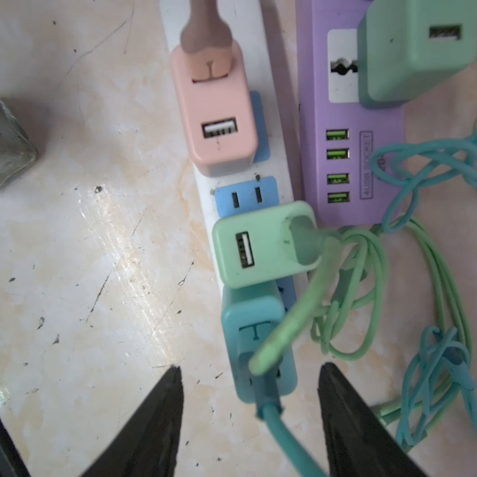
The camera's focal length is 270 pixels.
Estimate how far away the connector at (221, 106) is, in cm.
9.6
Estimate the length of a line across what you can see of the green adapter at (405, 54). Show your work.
Real span: about 4.9 cm
Endpoints: (357, 54), (476, 54)
Apparent span = 476 - 357 = 119 px
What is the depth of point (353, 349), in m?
0.188
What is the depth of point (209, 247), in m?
0.174
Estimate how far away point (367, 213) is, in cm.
14.7
